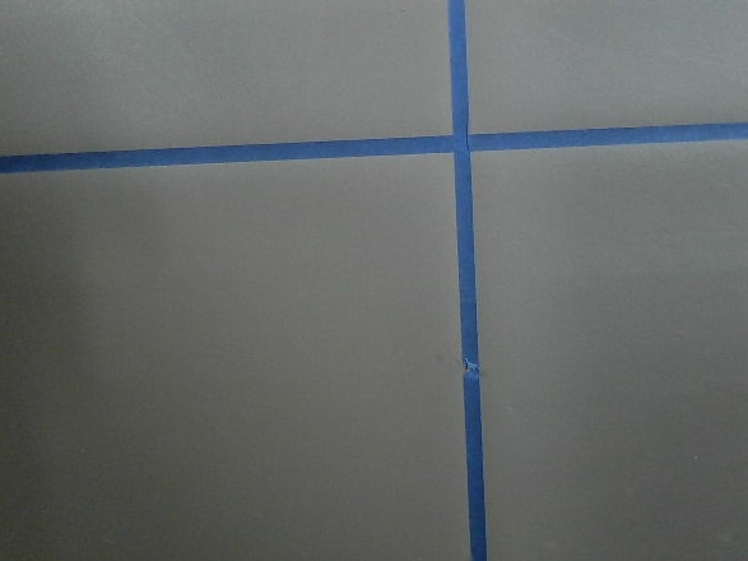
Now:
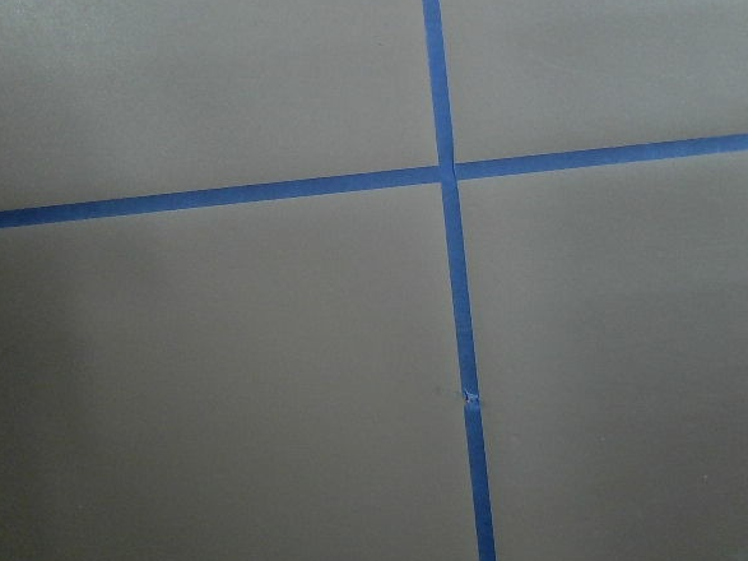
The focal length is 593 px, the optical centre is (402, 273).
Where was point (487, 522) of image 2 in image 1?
[479, 489]
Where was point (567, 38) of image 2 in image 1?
[588, 16]
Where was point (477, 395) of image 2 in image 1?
[476, 365]
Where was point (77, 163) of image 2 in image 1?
[93, 112]
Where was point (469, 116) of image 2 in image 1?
[486, 88]
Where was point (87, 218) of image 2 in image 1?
[101, 167]
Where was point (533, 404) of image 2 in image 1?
[531, 377]
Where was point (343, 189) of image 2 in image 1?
[356, 153]
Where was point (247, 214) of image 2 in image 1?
[260, 173]
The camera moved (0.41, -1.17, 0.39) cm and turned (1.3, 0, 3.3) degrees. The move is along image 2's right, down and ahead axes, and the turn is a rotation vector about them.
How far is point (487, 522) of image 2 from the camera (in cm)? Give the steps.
Same point in image 1: (479, 489)
Lens distortion: small
With the camera's turn undone = (479, 489) rotated by (-1.3, 0, -3.3) degrees = (492, 500)
Disparity in y = 500 - 522 = -22 px
Pixels from centre = 500 - 273 = 227 px
Depth = (focal length * move down - pixels from centre * move ahead) / disparity = (593 * (-1.17) - 227 * 0.39) / (-22) = (-693.81 - 88.53) / (-22) = -782.34 / (-22) = 35.6 cm
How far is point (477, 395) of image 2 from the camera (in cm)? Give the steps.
Same point in image 1: (476, 365)
Lens distortion: small
With the camera's turn undone = (476, 365) rotated by (-1.3, 0, -3.3) degrees = (482, 374)
Disparity in y = 374 - 395 = -21 px
Pixels from centre = 374 - 273 = 101 px
Depth = (focal length * move down - pixels from centre * move ahead) / disparity = (593 * (-1.17) - 101 * 0.39) / (-21) = (-693.81 - 39.39) / (-21) = -733.2 / (-21) = 34.9 cm
